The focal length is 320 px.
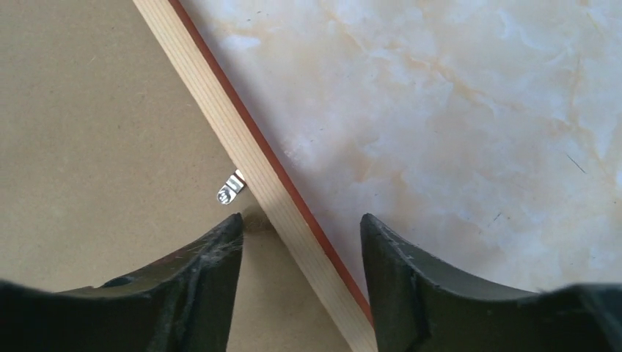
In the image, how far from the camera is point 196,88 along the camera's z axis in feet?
0.466

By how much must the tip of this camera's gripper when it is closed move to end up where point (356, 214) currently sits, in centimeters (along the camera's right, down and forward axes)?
(2.5, -0.3, 0.2)

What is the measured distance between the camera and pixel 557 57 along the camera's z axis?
0.134 metres

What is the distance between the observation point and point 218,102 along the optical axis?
142 mm

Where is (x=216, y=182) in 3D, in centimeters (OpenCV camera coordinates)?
(-4.6, 0.2, 15.3)

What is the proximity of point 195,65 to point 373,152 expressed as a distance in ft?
0.296

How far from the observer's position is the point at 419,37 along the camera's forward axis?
0.460ft

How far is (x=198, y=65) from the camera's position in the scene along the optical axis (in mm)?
143

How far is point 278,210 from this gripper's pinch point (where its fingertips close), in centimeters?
1.4

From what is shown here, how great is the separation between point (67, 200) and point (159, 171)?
0.182 feet

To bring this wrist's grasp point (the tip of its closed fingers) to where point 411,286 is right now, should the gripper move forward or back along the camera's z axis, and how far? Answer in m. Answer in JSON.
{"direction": "back", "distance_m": 0.076}

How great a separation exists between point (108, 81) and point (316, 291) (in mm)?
143

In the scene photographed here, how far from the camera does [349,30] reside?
14.4cm

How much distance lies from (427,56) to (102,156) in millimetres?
165

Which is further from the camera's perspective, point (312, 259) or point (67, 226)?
point (67, 226)

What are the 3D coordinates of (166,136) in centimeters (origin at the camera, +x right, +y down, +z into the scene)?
(-7.1, -2.0, 15.4)

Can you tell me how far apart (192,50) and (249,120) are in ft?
0.132

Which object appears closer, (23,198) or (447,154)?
(447,154)

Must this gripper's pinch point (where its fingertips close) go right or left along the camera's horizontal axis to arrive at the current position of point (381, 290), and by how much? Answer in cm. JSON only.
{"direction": "right", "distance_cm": 2.6}

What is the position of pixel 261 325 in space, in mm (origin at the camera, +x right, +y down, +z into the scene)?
(-25, 73, 156)

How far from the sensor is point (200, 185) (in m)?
0.154

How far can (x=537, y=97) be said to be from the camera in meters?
0.136

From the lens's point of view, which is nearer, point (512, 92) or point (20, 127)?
point (512, 92)

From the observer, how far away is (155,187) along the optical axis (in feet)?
0.516

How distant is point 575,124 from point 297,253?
5.25 inches
